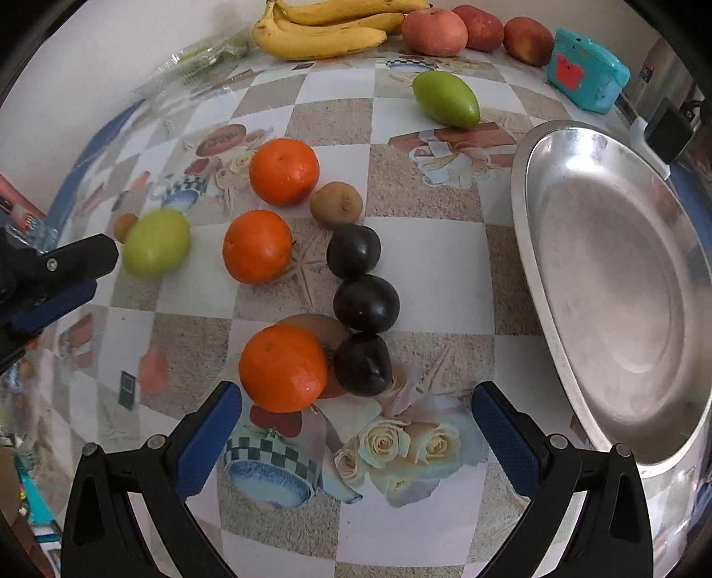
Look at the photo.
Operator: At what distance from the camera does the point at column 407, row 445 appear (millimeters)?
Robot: 109 mm.
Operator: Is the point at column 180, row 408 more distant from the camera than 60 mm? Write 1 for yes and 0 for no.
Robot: 1
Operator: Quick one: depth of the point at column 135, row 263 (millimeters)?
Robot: About 118 mm from the camera.
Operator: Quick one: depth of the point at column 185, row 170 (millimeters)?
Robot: About 182 mm from the camera.
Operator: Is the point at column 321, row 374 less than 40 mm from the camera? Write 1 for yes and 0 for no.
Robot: 0
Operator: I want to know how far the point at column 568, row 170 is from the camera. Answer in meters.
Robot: It's 0.131 m away.
